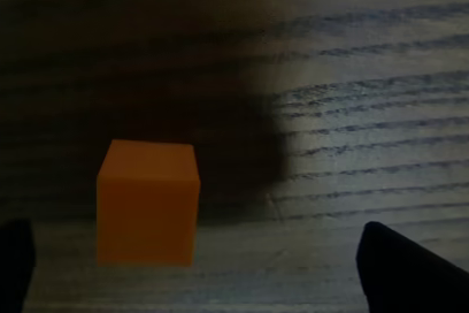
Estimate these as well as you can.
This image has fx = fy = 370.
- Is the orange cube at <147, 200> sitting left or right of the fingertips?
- Left.
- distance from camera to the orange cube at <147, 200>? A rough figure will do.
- About 94 millimetres.
